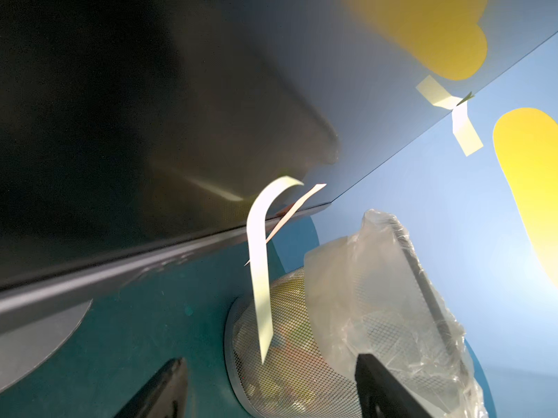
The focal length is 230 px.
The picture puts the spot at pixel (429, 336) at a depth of 19.1 cm.
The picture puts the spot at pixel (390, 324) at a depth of 20.7 cm.
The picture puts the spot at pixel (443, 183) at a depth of 52.0 cm.
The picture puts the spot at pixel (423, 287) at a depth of 20.9 cm.
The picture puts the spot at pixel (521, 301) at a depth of 49.0 cm.
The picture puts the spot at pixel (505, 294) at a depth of 49.8 cm.
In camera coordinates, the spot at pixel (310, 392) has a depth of 26.3 cm.
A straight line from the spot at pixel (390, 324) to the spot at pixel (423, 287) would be 4.3 cm long.
